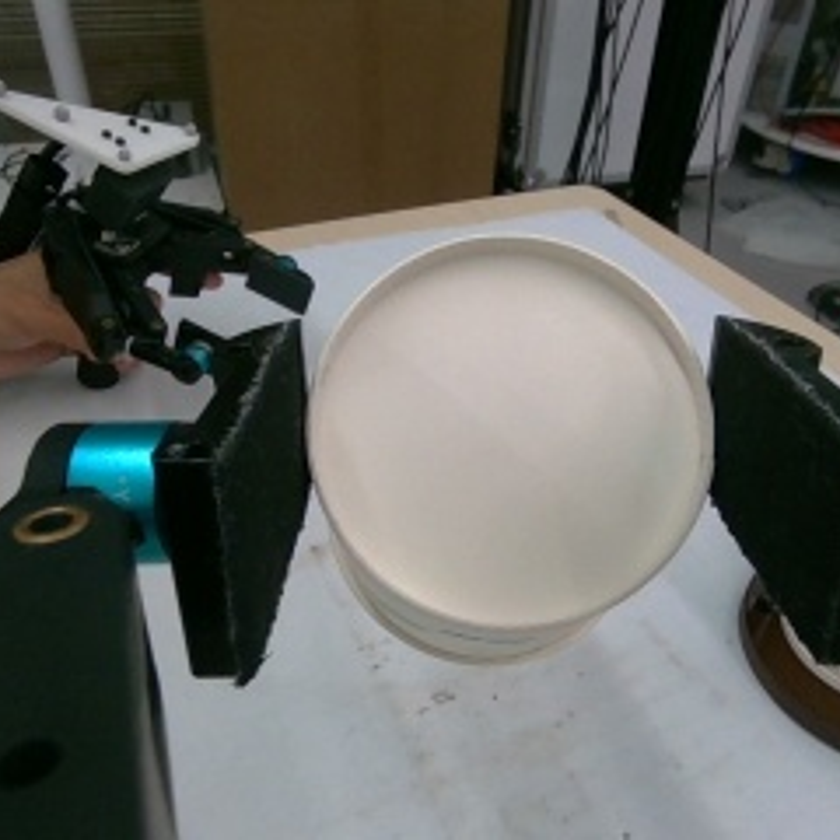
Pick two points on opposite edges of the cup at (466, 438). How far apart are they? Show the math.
Real size ~ 5.4 cm
Edge pixels: (308, 444), (711, 431)
Size in pixels = sqrt((711 - 308)**2 + (444 - 431)**2) = 403 px
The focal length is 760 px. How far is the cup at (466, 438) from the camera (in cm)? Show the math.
Distance = focal length * real size / size in pixels = 760 * 5.4 / 403 = 10.2 cm
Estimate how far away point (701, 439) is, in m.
0.102
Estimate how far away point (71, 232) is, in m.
0.379
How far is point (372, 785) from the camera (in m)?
0.275
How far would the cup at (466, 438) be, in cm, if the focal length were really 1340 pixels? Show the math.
Distance = focal length * real size / size in pixels = 1340 * 5.4 / 403 = 18.0 cm
